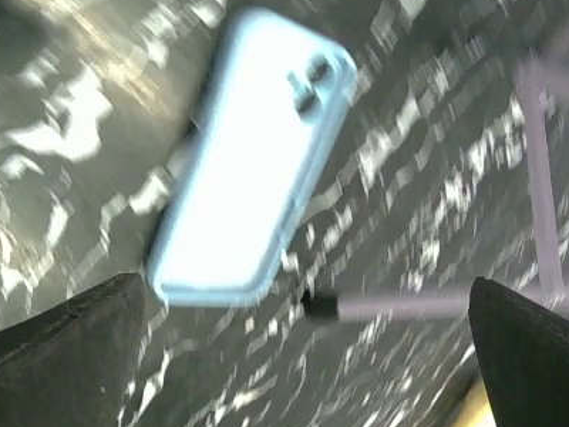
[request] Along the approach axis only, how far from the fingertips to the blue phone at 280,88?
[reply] ~5.9 inches
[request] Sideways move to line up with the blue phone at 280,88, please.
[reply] 0.6 inches to the left
